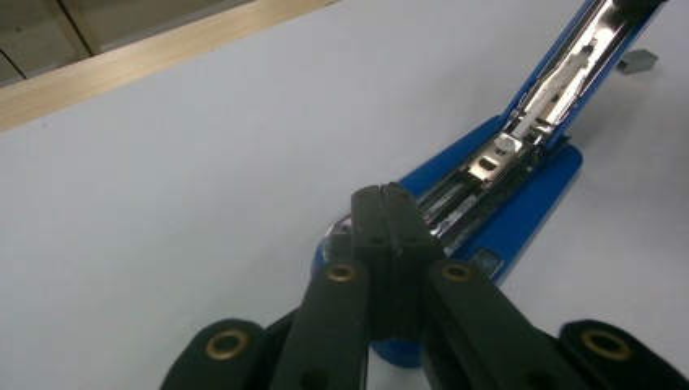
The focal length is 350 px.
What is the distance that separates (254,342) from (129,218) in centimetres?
12.7

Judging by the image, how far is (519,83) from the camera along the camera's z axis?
221 mm

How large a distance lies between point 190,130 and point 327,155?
7.8cm

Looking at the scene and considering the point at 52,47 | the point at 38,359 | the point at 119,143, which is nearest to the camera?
the point at 38,359

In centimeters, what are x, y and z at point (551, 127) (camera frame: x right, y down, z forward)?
(8.6, -2.8, 14.6)

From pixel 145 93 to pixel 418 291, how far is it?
21.2cm

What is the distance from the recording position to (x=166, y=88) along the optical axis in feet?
0.715

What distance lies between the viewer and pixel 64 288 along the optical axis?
0.134m

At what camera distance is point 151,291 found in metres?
0.133

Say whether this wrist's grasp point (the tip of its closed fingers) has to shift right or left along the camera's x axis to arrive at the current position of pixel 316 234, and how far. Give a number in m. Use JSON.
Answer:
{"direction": "left", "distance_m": 0.022}

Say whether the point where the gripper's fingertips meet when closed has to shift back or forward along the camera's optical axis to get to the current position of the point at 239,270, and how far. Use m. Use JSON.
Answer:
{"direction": "forward", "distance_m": 0.025}

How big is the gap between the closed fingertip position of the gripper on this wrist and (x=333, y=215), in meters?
0.044

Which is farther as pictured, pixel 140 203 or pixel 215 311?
pixel 140 203

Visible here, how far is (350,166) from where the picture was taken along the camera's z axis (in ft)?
0.574

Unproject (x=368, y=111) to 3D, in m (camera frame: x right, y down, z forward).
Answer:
(0.013, -0.048, 0.203)

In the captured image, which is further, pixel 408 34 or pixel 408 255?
pixel 408 34

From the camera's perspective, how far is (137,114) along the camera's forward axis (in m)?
0.202

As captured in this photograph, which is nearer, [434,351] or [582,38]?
[434,351]

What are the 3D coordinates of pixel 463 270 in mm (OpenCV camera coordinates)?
(24, 15, 72)

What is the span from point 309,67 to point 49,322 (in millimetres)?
188

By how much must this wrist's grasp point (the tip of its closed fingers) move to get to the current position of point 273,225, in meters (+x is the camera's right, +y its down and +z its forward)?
(-0.040, 0.005, 0.039)

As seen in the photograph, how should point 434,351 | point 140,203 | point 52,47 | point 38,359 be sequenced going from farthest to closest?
point 52,47 > point 140,203 > point 38,359 > point 434,351

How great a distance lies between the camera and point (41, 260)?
5.56 inches

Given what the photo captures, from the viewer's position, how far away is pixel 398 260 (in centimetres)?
7.9

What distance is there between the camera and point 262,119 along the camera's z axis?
7.83 inches

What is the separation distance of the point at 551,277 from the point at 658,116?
14.0cm

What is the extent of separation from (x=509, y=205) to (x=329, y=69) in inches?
5.81
